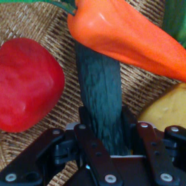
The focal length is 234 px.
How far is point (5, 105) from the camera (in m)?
0.182
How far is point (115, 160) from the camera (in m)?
0.117
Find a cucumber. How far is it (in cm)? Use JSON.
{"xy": [101, 93], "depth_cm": 17.4}
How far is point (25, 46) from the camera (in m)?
0.192
